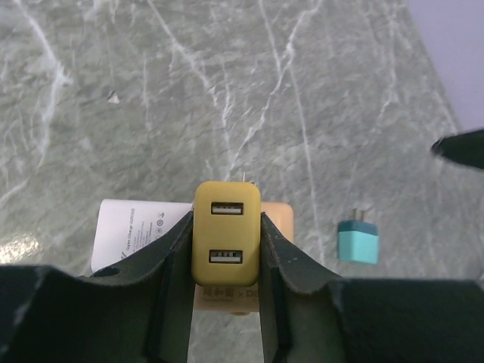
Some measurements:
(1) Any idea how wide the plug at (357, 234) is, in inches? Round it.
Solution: 2in.
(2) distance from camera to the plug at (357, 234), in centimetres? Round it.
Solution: 32cm.
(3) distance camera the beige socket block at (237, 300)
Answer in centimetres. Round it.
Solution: 3cm.
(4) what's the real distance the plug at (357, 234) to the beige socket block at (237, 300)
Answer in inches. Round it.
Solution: 13in.
